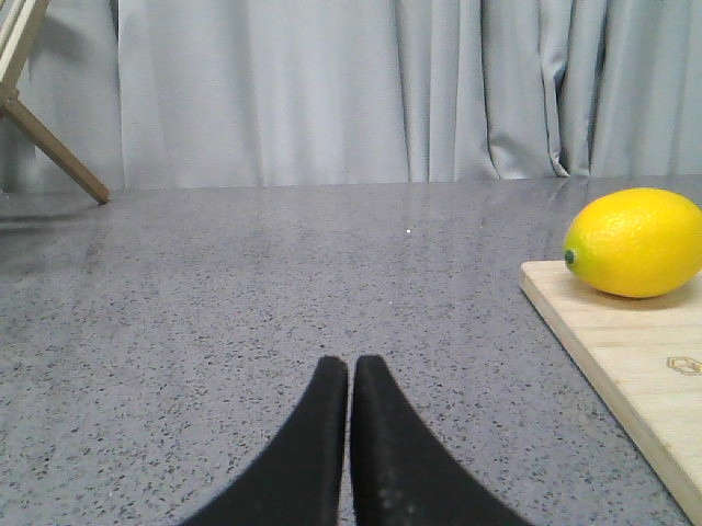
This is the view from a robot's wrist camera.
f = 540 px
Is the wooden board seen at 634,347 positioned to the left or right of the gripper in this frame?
right
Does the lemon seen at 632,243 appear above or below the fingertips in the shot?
above
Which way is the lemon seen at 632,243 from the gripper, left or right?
right
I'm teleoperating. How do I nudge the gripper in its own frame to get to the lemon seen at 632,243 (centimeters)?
15.8 centimetres right, then 3.5 centimetres down, then 18.2 centimetres forward
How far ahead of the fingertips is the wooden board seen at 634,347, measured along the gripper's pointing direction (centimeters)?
14.3 centimetres
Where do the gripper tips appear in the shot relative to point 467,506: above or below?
above
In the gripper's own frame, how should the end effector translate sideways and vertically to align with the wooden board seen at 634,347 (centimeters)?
14.7 centimetres right, then 7.8 centimetres down
